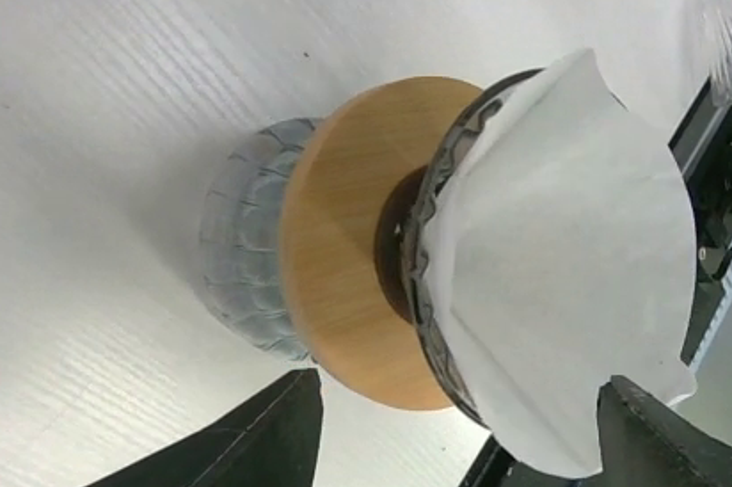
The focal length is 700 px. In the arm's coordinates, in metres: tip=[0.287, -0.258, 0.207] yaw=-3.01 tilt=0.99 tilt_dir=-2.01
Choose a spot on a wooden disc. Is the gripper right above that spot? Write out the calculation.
Wooden disc: pixel (384, 134)
Where the gripper would land: (182, 320)
Gap right in the image ≈ 0.034 m
Gap up in the image ≈ 0.067 m
Image right, in the arm's axes = (cos(yaw), sin(yaw)) = (cos(-3.01), sin(-3.01)) = (-0.991, -0.131)
Image up, in the arm's axes = (-sin(yaw), cos(yaw)) = (0.131, -0.991)
Move = gap right × image right + gap up × image up = 0.034 × (-0.991, -0.131) + 0.067 × (0.131, -0.991) = (-0.025, -0.071) m
Target = tip + move = (0.287, -0.258) + (-0.025, -0.071) = (0.262, -0.329) m
Distance to move = √((-0.025)² + (-0.071)²) = 0.075 m
Lined up (within 0.02 m)? 0.075 ≥ 0.02, so no
